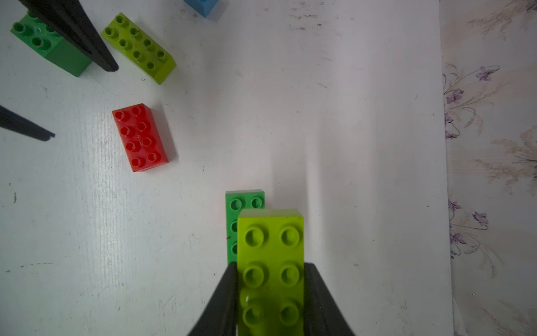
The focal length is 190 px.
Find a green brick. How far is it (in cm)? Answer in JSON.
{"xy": [125, 36], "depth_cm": 20.2}
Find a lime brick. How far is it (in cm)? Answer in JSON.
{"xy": [271, 229], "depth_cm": 8.6}
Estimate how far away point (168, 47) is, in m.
0.230
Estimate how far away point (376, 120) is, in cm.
29.6
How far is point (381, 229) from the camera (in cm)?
29.7
